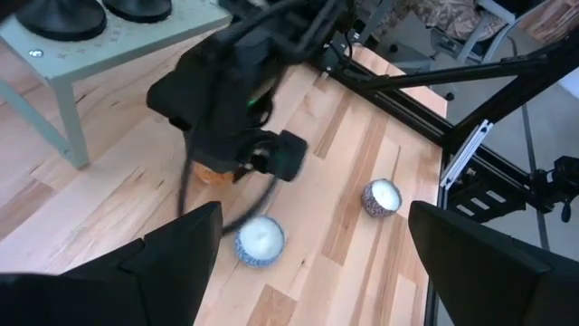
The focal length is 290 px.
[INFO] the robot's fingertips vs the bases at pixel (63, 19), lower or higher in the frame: lower
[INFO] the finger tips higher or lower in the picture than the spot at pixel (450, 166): lower
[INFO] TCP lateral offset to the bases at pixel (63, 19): left by 8.7 inches
